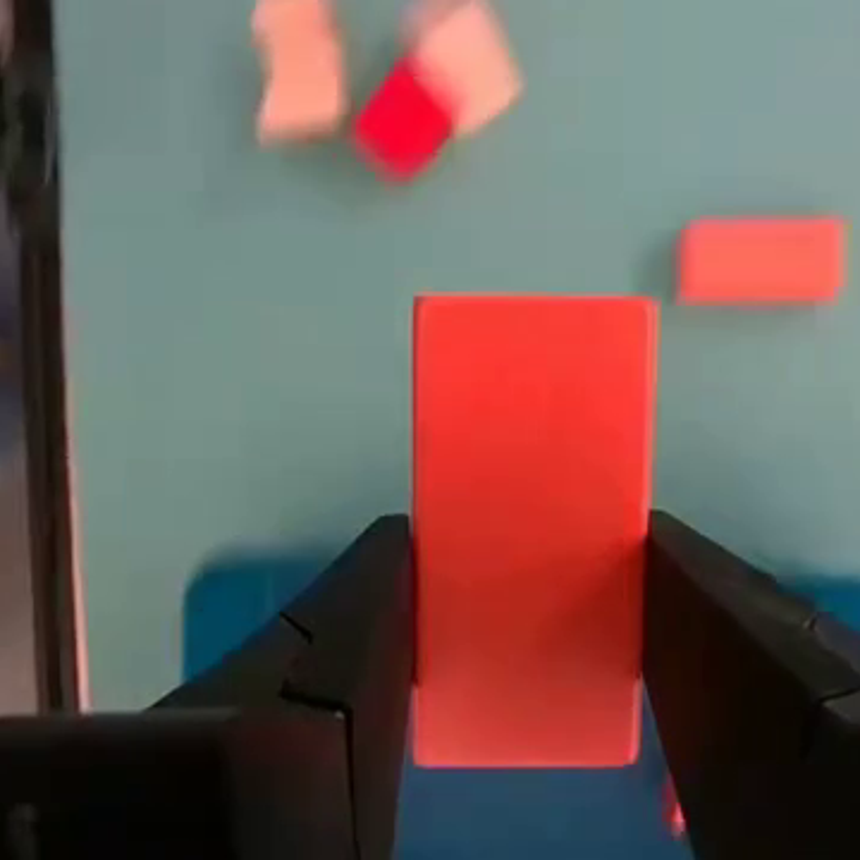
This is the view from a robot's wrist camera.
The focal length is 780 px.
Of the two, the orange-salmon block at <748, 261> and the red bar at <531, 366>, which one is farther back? The orange-salmon block.
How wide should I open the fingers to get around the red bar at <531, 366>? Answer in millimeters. 30 millimeters.
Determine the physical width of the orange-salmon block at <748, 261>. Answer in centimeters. 3.2 centimeters.
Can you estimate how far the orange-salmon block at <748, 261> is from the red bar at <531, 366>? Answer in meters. 0.240 meters.
